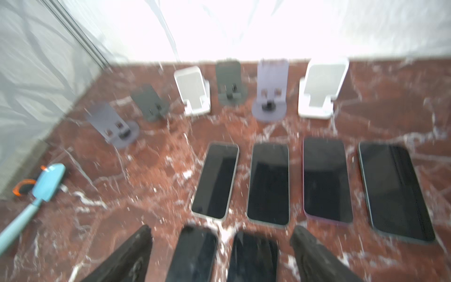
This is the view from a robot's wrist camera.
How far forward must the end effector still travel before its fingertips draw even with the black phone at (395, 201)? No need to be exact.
~5 in
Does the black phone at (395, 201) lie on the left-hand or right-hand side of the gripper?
right
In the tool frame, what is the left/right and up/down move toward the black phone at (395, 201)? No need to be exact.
right by 11 in, down by 4 in
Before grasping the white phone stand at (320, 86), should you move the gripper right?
yes
